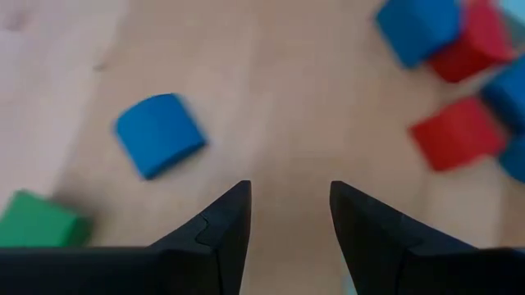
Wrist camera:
### Seen in this image, does the green block near (37,220) lie right or left of the gripper?
left

### Judging by the photo, are the gripper fingertips left of the blue rounded block near (160,133) or right of it?
right

### vertically in the picture, does the blue rounded block near (160,133) go down or up to reach the green block near (37,220)?
down

